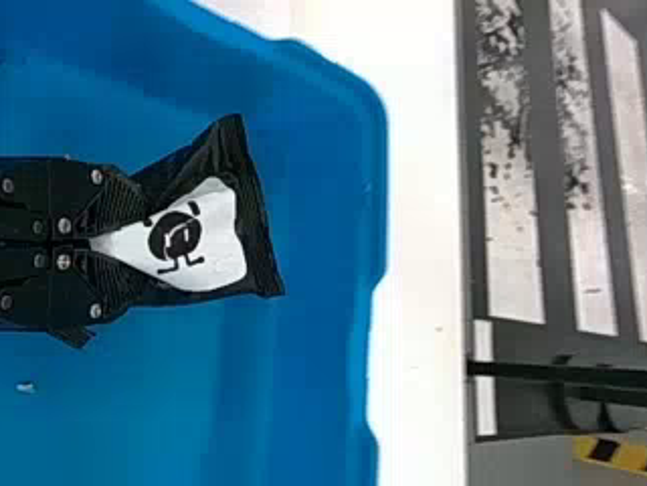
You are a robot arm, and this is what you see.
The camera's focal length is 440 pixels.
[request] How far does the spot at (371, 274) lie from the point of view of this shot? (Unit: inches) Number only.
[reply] 10
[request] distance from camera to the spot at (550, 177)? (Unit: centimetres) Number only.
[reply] 230
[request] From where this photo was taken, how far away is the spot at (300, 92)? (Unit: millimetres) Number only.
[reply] 261
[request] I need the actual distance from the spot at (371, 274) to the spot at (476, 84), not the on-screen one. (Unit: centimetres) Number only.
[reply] 202
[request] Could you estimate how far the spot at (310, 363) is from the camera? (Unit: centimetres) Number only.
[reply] 26
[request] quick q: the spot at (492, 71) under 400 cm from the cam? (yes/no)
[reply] Yes.
